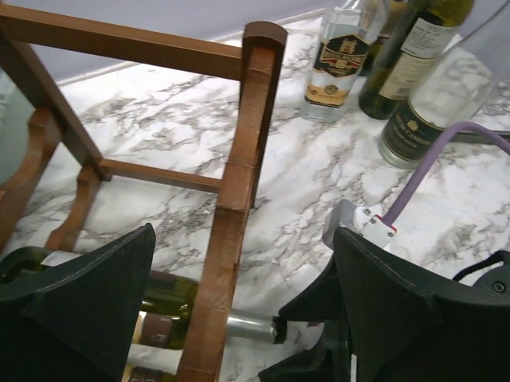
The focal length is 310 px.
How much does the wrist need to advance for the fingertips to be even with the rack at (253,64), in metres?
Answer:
0.113 m
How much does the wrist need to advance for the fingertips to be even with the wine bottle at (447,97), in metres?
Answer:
0.242 m
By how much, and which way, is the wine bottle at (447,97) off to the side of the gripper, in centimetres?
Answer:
right: 23.2 cm
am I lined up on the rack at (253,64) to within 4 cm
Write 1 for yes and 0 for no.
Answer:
1
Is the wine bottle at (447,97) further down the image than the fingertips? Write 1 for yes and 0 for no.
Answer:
0
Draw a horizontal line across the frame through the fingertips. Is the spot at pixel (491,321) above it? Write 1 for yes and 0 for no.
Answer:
0
